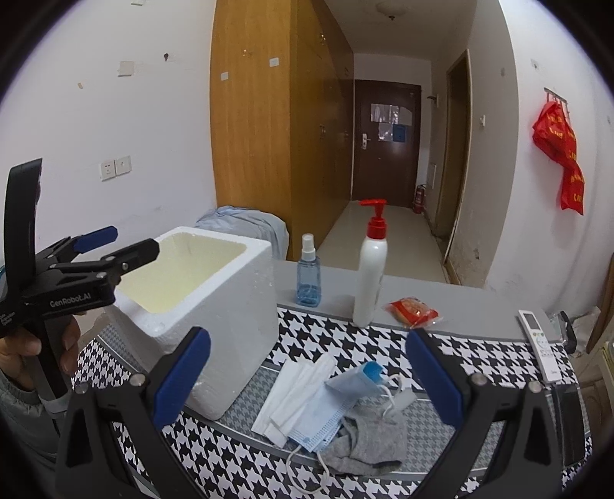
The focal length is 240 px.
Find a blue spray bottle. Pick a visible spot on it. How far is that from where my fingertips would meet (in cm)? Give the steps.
Where the fingertips would meet: at (309, 326), depth: about 12.9 cm
Blue spray bottle: at (307, 272), depth: about 38.7 cm
Forward = object depth - fingertip depth = 38.7 - 12.9 = 25.8 cm
Right of the fingertips: about 0.0 cm
Down from the fingertips: about -1.8 cm
Total distance = sqrt(forward^2 + right^2 + down^2) = sqrt(25.8^2 + 0.0^2 + (-1.8)^2) = 25.9 cm
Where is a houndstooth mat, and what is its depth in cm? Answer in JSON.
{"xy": [345, 338], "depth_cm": 34.6}
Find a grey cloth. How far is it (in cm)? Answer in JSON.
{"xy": [368, 438], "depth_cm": 18.0}
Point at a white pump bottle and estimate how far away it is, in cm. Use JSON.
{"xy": [370, 268], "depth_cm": 31.5}
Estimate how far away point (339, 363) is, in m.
0.30
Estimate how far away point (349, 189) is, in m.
3.48
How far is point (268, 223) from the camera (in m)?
1.38
